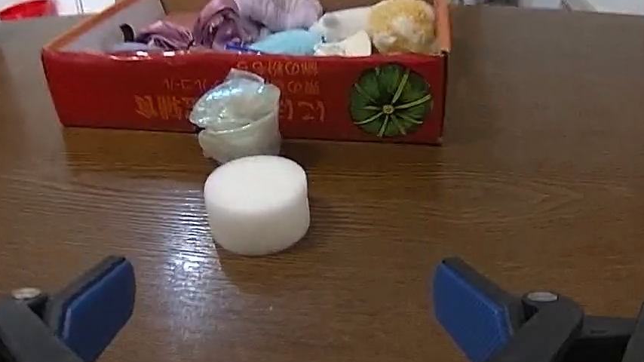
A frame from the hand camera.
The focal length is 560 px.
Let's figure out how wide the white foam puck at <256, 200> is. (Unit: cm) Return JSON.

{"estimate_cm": 5.5}

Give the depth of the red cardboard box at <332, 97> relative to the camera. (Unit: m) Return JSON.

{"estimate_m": 0.389}

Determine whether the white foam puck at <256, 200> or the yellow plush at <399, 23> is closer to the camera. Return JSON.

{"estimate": "white foam puck"}

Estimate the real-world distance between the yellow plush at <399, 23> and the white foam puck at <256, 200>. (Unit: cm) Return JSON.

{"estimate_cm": 23.2}

